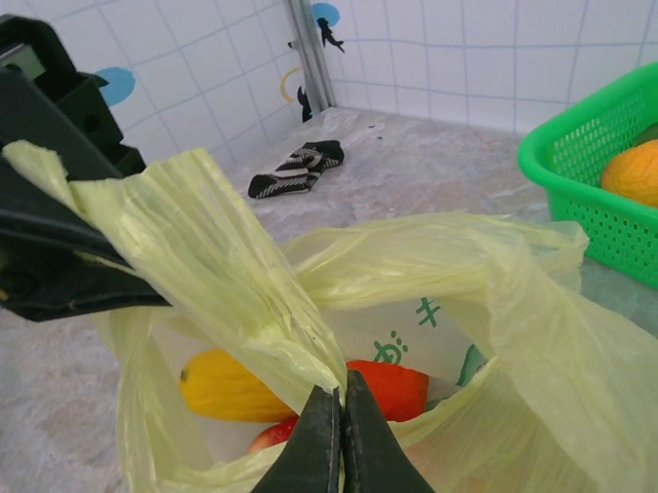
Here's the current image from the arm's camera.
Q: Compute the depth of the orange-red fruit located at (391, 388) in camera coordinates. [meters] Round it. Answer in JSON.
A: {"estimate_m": 0.25}
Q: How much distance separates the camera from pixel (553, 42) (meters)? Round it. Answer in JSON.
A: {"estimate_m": 0.49}
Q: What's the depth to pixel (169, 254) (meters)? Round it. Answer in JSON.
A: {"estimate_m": 0.09}
